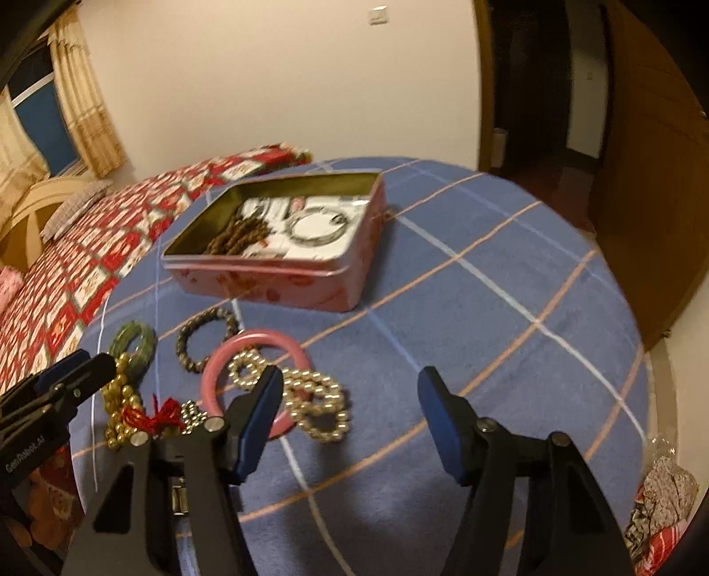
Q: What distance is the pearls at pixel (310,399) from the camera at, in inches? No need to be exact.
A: ~6 inches.
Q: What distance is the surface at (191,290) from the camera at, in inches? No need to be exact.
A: ~10 inches.
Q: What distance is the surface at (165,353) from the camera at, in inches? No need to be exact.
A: ~8 inches.
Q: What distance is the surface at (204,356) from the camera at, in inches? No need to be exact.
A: ~8 inches.
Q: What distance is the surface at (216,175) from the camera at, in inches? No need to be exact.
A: ~19 inches.
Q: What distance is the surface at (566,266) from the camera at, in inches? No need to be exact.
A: ~7 inches.
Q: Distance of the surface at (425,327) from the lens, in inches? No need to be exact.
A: ~7 inches.
